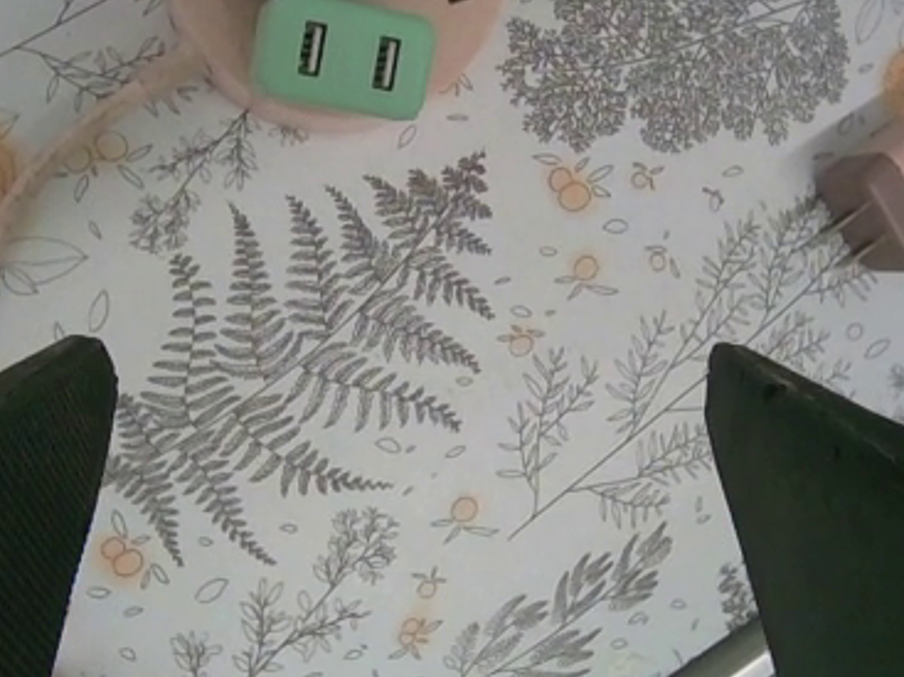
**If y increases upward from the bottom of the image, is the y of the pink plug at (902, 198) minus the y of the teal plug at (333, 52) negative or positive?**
Negative.

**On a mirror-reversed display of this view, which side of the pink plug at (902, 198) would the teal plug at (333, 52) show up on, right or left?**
Right.

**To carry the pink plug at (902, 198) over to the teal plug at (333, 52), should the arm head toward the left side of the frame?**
Yes.

